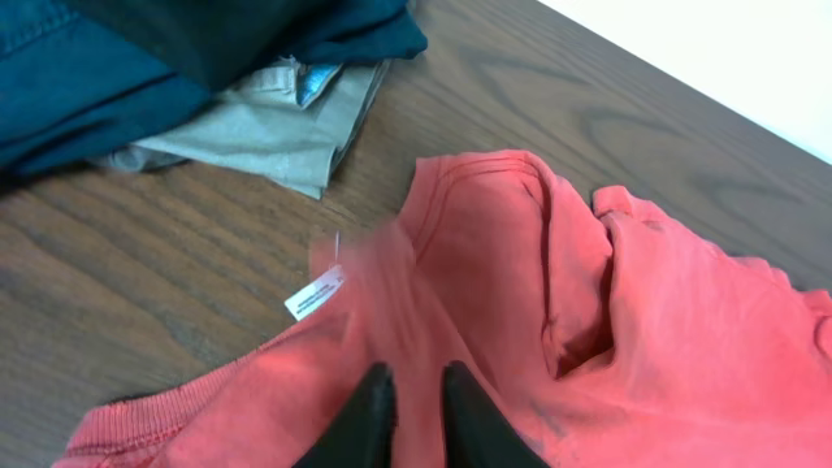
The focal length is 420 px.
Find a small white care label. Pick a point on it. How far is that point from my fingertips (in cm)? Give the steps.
Where the fingertips would meet: pixel (415, 384), depth ≈ 9.5 cm
Small white care label: pixel (310, 298), depth ≈ 19.5 cm
Ahead = object depth − fingertip depth = 19.5 − 9.5 = 10.0 cm
Right of the fingertips ≈ -4.9 cm
Down from the fingertips ≈ -0.4 cm
Distance = √(ahead² + right² + down²) = √(10.0² + (-4.9)² + (-0.4)²) = 11.1 cm
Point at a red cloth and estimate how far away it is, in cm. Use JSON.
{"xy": [510, 278], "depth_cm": 22.0}
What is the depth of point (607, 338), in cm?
21.4
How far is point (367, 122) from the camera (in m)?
0.245
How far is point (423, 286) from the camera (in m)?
0.208
